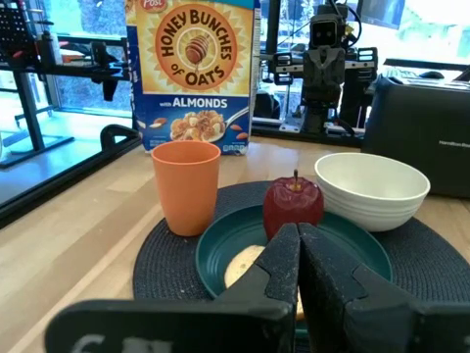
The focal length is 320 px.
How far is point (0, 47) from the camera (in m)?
2.077
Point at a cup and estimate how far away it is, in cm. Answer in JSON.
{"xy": [176, 168], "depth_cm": 34.5}
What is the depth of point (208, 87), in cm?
61.0
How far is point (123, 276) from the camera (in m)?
0.338
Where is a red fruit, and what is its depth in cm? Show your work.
Position in the image: (294, 197)
Endpoints: (263, 211), (320, 192)
Size in pixels = sqrt((320 - 263)^2 + (211 - 192)^2) = 60 px
Actual size ≈ 6.7 cm
Distance = focal length * actual size / size in pixels = 320 * 6.7 / 60 = 35.7 cm
